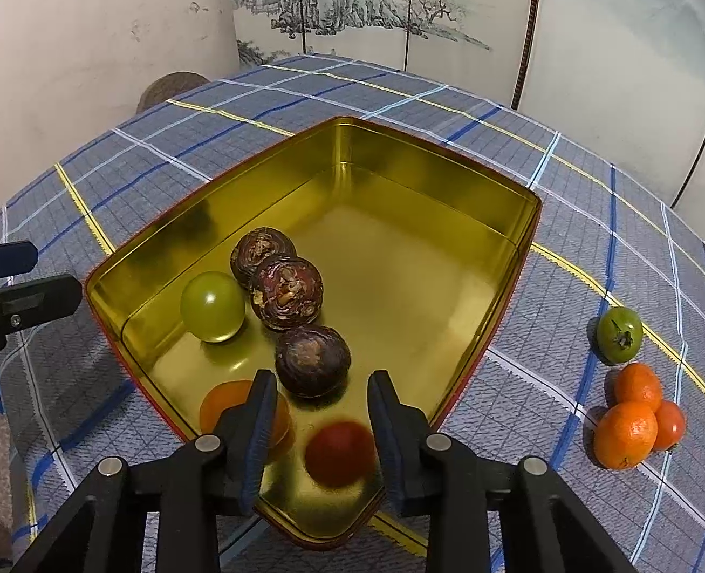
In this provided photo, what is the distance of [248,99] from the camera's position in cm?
40.9

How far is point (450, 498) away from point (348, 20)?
54.83 inches

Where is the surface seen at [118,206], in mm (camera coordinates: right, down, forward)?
(-219, -78, 251)

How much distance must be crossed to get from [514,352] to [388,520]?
0.117m

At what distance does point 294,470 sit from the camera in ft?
0.440

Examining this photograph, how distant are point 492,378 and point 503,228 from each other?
11.9 cm

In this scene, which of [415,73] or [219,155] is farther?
[415,73]

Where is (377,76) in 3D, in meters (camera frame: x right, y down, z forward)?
(0.052, -0.366, 0.495)

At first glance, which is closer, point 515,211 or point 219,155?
point 515,211

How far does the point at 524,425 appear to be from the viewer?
0.489 ft

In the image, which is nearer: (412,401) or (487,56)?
(412,401)

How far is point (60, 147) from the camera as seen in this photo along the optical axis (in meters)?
0.980

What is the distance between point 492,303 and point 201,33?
1.844 metres

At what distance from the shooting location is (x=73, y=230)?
0.758 ft

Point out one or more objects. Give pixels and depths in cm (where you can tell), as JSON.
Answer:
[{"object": "green fruit", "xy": [212, 305], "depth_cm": 15.1}, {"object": "blurred red fruit", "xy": [340, 453], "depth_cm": 13.3}, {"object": "green tomato", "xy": [619, 333]}]

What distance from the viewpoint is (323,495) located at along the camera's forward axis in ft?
0.418

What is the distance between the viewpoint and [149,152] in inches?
12.43

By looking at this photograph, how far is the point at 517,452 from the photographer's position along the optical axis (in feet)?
0.458
